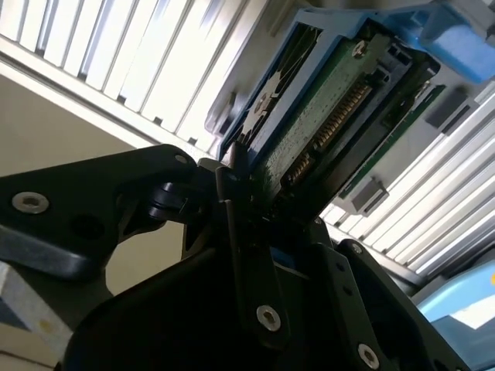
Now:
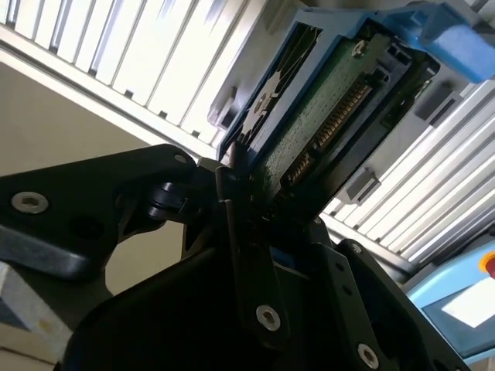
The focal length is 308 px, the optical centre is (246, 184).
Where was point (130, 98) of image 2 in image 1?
[122, 104]
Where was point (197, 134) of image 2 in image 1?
[194, 141]
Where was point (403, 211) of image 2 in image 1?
[411, 222]
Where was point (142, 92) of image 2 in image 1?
[135, 98]
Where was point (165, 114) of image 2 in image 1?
[160, 121]
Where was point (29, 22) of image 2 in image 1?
[13, 23]
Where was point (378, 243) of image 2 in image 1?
[384, 254]
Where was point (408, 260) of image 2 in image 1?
[416, 272]
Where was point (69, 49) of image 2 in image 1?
[56, 51]
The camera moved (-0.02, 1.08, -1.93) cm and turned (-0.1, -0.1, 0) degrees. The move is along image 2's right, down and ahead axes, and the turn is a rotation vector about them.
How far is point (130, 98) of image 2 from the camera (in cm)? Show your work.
In image 1: (122, 104)
Lens distortion: small
Without the rotation = (122, 104) rotated by (0.1, 0.1, 0) degrees = (123, 103)
Parallax in x = 123 - 130 = -7 px, too small to triangulate
Depth ~ 32.9 cm
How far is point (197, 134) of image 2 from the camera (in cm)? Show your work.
In image 1: (194, 141)
Lens distortion: small
Without the rotation = (194, 141) rotated by (0.1, 0.1, 0) degrees = (195, 140)
Parallax in y = 140 - 134 = 6 px, too small to triangulate
Depth ~ 34.7 cm
